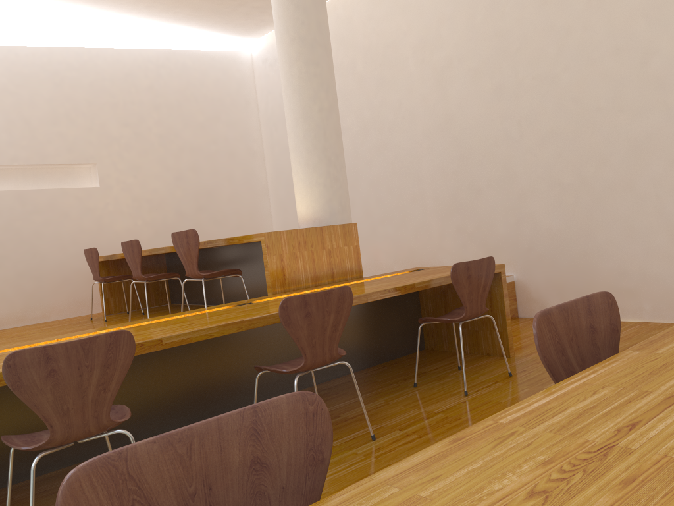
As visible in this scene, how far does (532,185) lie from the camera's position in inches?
194

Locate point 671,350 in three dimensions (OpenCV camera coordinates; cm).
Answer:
(68, 20, 119)

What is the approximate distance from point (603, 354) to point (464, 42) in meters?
4.43

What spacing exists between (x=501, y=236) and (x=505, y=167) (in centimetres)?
61

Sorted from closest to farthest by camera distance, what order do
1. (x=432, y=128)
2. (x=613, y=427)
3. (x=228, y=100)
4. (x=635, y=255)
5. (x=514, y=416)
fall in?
(x=613, y=427)
(x=514, y=416)
(x=635, y=255)
(x=432, y=128)
(x=228, y=100)

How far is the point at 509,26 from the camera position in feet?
16.1

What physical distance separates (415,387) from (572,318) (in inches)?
79.8

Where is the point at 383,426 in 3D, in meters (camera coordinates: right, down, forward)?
(0.22, 0.81, 2.74)

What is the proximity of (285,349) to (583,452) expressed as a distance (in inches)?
112

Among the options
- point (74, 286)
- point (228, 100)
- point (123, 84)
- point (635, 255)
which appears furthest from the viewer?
point (228, 100)

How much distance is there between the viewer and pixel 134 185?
22.1 feet

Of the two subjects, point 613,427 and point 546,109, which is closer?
point 613,427

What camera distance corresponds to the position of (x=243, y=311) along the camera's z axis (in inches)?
111

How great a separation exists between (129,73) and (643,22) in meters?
5.31

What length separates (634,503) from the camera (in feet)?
2.00

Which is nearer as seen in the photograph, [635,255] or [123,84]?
[635,255]

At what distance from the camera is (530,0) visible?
15.6 ft

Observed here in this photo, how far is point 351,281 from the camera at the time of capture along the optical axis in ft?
12.4

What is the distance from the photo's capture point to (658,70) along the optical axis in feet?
13.4

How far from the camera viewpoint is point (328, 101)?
446 cm

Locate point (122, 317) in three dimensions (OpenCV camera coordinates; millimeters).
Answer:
(-2059, 617, 5610)

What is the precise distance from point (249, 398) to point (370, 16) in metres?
4.41
